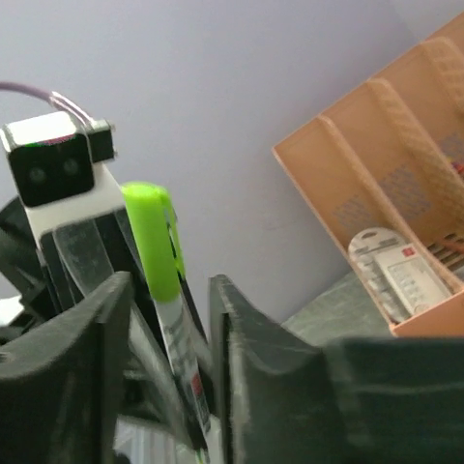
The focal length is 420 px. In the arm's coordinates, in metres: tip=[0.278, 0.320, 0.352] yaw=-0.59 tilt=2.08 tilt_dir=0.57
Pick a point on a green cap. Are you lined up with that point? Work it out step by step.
Green cap: at (147, 198)
Where the gripper would land if lowered straight down: (171, 282)
Error right in the image ~ 0.013 m, ignoring height (the point only appears left of the landing spot because of the viewpoint)
Error up in the image ~ -0.009 m, ignoring height (the point only appears above the landing spot because of the viewpoint)
Image right, in the arm's axes = (cos(yaw), sin(yaw)) = (cos(-0.59), sin(-0.59)) = (0.831, -0.556)
Image up, in the arm's axes = (-sin(yaw), cos(yaw)) = (0.556, 0.831)
Move = error right * image right + error up * image up = 0.013 * (0.831, -0.556) + (-0.009) * (0.556, 0.831) = (0.006, -0.015) m
New position = tip + move = (0.278, 0.320) + (0.006, -0.015) = (0.284, 0.305) m
Length of the move = sqrt(0.006**2 + (-0.015)**2) = 0.016 m
Lined up (within 0.02 m)? 0.016 < 0.02, so yes
